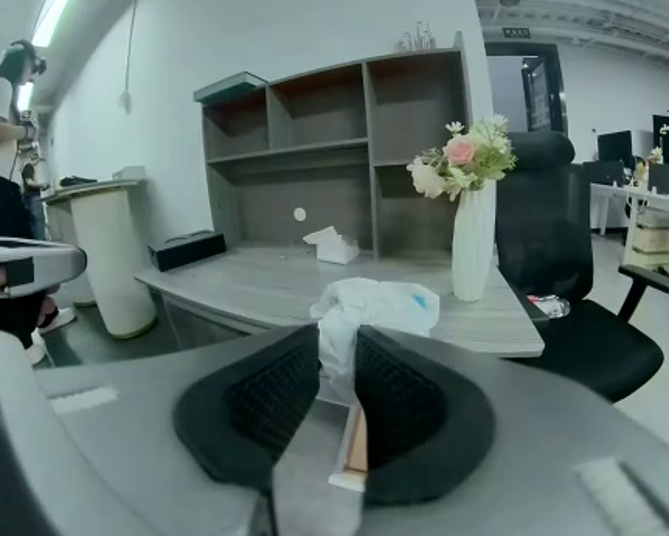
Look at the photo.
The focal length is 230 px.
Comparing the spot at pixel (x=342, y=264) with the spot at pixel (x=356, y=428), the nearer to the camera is the spot at pixel (x=356, y=428).
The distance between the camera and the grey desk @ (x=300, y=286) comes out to 22.1 inches.
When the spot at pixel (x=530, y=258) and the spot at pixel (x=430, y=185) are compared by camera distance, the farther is the spot at pixel (x=530, y=258).
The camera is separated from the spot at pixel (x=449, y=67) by 17.7 inches.
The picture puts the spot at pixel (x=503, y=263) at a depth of 31.0 inches.
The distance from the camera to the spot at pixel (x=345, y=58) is 21.7 inches.
